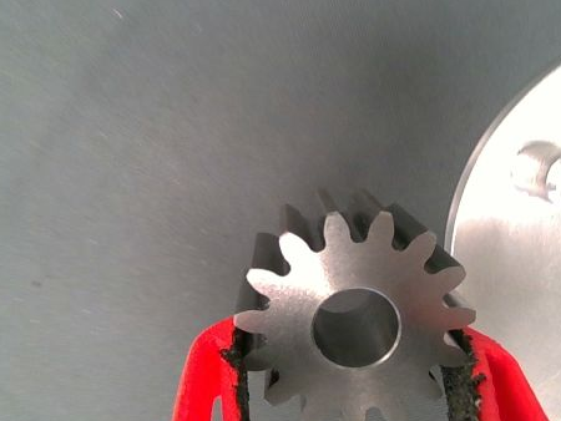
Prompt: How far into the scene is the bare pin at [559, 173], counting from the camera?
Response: 114 millimetres or so.

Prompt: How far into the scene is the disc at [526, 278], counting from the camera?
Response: 145 millimetres or so.

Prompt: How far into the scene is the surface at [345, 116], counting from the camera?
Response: 144 millimetres or so.

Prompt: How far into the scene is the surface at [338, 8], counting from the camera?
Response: 137 millimetres or so.

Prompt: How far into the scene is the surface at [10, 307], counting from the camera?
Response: 162 millimetres or so.

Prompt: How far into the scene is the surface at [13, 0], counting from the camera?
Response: 141 millimetres or so.

